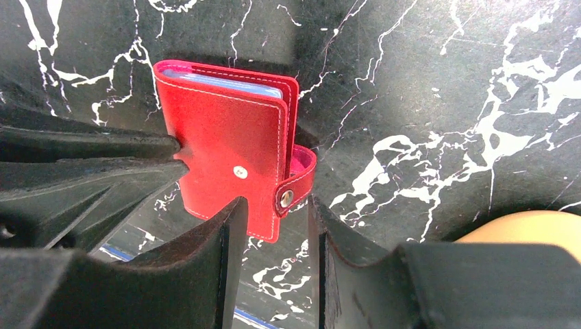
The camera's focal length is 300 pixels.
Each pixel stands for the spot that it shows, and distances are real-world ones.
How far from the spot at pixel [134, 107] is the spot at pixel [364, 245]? 17 centimeters
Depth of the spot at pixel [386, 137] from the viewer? 16 centimeters
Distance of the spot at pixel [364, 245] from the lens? 8 centimeters
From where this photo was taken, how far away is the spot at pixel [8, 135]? 12 centimeters
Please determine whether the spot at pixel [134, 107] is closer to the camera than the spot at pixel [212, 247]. no
